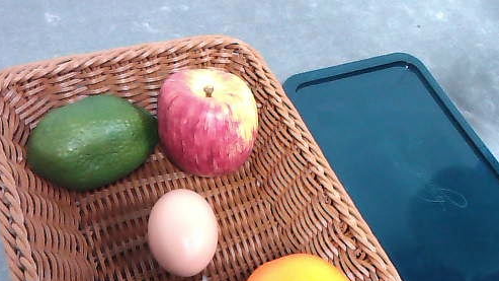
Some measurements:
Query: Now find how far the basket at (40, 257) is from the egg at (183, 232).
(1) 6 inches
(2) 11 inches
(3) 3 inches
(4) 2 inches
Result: (3)
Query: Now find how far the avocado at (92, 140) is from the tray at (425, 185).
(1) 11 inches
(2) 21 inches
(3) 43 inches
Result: (1)
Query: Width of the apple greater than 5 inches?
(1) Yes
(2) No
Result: (2)
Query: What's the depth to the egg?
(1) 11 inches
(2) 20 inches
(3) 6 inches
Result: (1)
